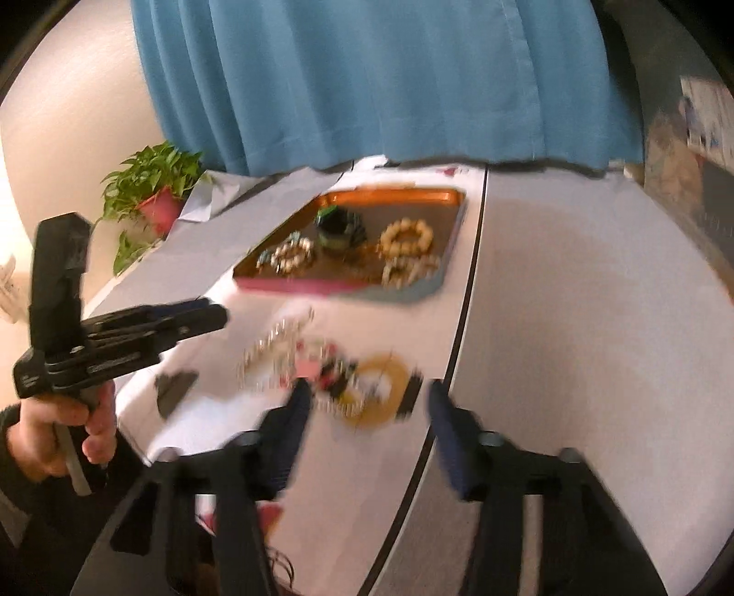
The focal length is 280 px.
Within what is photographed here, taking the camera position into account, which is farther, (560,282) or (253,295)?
(253,295)

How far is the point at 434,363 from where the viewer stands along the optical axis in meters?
0.179

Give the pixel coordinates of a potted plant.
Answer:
[152, 193]

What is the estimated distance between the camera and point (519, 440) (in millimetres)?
125

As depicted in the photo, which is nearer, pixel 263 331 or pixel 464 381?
pixel 464 381

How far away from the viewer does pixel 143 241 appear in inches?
26.98

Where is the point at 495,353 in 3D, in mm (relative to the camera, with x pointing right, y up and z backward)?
(84, -29, -172)

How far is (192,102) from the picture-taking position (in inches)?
22.05

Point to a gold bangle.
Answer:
[376, 390]

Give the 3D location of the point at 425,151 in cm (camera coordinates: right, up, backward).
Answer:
(11.3, 31.5, -49.0)

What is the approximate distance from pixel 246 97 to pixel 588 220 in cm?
78.2

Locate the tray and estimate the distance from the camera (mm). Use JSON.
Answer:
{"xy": [321, 287], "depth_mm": 245}

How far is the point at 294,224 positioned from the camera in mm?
409

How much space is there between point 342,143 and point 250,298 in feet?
1.578

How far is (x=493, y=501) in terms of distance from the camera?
2.02 inches

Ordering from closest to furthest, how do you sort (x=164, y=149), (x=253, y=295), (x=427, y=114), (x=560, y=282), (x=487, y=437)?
(x=487, y=437) → (x=560, y=282) → (x=253, y=295) → (x=427, y=114) → (x=164, y=149)

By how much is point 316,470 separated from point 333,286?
0.149 m

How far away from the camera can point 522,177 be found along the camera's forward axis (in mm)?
410

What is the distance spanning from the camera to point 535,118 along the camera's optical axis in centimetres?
33.6

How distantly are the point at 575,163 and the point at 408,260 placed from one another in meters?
0.460

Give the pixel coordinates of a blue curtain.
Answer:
(367, 92)
